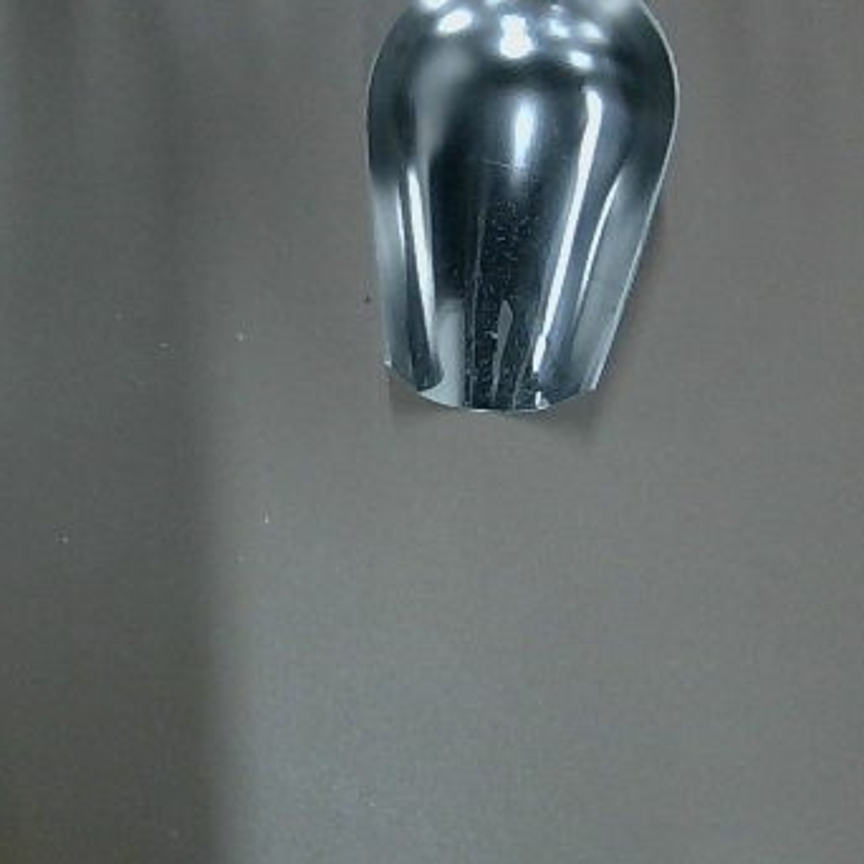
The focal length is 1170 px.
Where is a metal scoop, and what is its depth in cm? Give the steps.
Pixel: (521, 107)
Endpoints: (375, 63), (673, 63)
Size in the image = 673 - 375 = 298 px
True size ≈ 9.1 cm
Depth = focal length × true size / size in the image = 1170 × 9.1 / 298 = 35.7 cm
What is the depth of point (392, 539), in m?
0.397
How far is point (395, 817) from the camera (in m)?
0.393
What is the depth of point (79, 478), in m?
0.404
